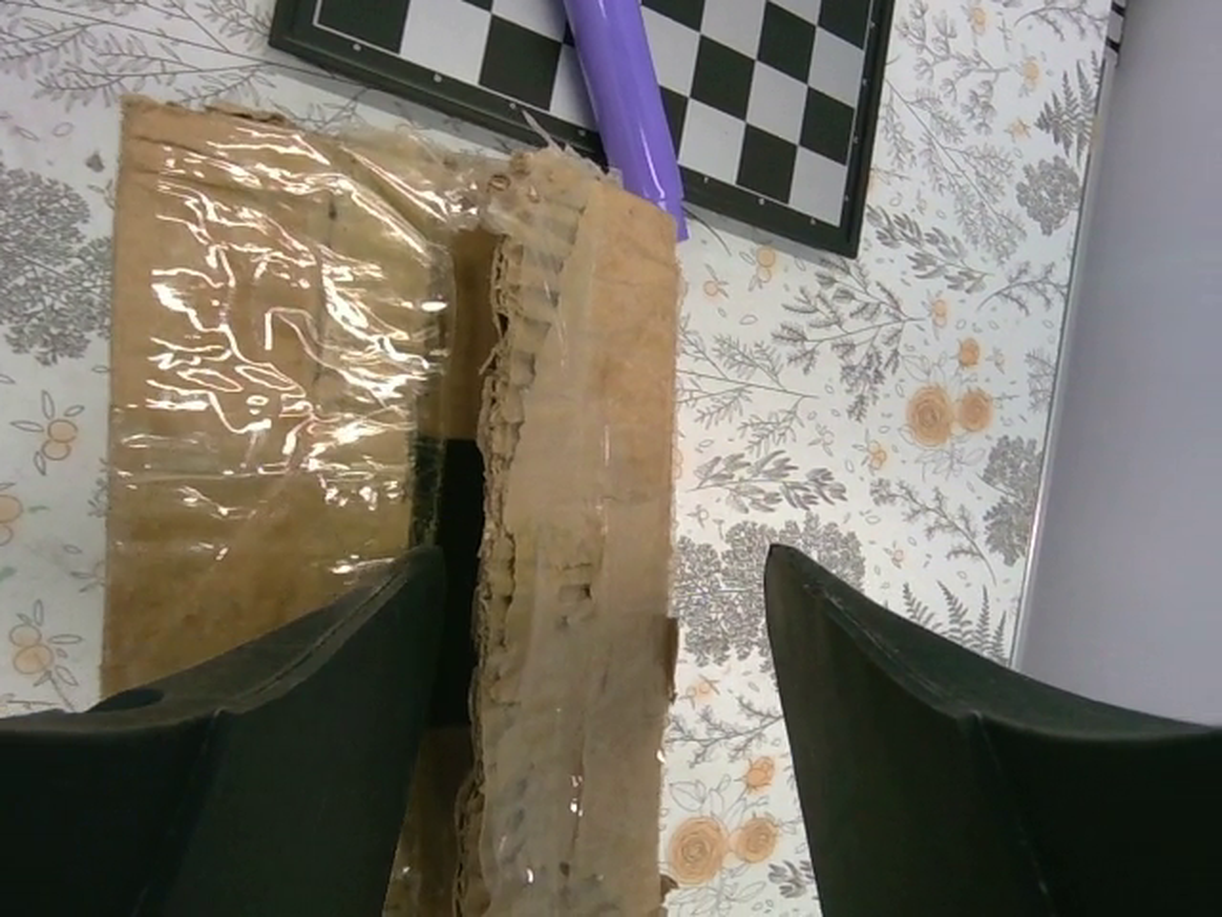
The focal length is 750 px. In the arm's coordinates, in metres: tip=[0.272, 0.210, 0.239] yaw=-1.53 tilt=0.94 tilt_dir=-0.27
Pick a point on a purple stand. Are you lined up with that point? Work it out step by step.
Purple stand: at (608, 27)
Going straight down, the gripper lands at: (597, 561)
Offset right in the picture: about 0.070 m
Offset up in the picture: about 0.218 m
Picture right, in the arm's axes = (cos(yaw), sin(yaw)) = (cos(-1.53), sin(-1.53)) = (0.041, -0.999)
Picture up, in the arm's axes = (-sin(yaw), cos(yaw)) = (0.999, 0.041)
Move = offset right * picture right + offset up * picture up = 0.070 * (0.041, -0.999) + 0.218 * (0.999, 0.041) = (0.221, -0.061) m
Goal = tip + move = (0.272, 0.210) + (0.221, -0.061) = (0.493, 0.149) m
Distance to move = sqrt(0.221^2 + (-0.061)^2) = 0.229 m
Lined up (within 0.02 m)? 0.229 >= 0.02, so no
